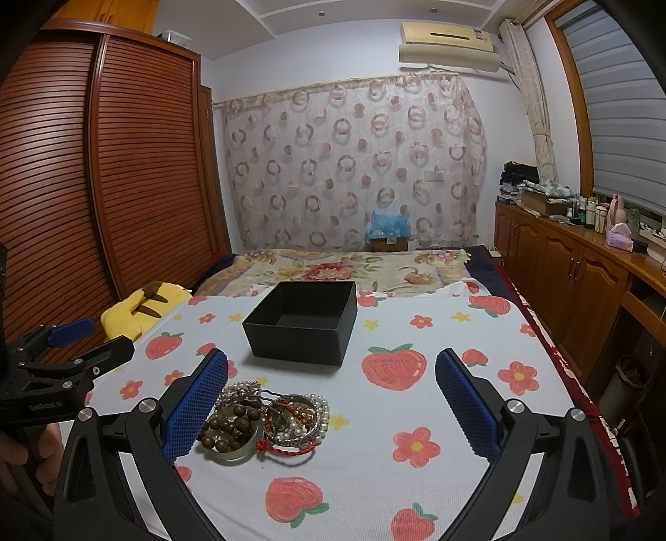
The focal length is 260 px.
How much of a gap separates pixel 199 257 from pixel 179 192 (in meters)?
0.373

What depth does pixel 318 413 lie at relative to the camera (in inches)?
8.84

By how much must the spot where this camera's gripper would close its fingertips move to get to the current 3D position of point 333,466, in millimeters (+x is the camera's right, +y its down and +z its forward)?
(0, 128, 54)

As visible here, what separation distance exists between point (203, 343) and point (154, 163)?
1.009 m

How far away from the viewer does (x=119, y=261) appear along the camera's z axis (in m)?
0.738

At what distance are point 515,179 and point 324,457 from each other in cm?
219.3

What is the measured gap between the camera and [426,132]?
1750 mm

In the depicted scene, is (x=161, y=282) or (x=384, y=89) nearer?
(x=161, y=282)

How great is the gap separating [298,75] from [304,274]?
6.015 feet

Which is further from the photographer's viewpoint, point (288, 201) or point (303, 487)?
point (288, 201)

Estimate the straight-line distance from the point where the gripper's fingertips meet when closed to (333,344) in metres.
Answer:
0.168

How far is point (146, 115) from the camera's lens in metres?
0.744

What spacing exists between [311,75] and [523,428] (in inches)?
97.86

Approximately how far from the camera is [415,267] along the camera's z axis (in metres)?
1.271

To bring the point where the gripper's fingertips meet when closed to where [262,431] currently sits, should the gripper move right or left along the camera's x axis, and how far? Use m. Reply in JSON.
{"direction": "left", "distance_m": 0.069}

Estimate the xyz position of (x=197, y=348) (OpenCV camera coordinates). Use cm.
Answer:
(-21.7, 10.9, 36.4)

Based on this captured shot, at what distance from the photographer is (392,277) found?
3.945ft

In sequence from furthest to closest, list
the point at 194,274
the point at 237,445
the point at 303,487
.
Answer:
the point at 194,274 > the point at 237,445 > the point at 303,487

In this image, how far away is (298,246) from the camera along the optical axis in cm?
236.0

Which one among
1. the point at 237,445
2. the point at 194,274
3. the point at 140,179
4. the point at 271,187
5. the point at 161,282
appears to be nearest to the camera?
the point at 237,445

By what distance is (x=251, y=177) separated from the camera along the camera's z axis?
215.4cm

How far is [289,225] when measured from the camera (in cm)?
228.7

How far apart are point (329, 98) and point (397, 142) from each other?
69.8 centimetres

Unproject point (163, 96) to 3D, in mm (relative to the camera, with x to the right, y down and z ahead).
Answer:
(-830, -911, 806)

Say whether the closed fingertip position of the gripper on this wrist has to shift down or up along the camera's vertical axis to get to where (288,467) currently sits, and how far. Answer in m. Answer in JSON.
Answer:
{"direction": "down", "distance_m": 0.132}

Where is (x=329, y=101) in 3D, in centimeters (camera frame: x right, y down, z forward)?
(-2.4, -150.9, 178.1)
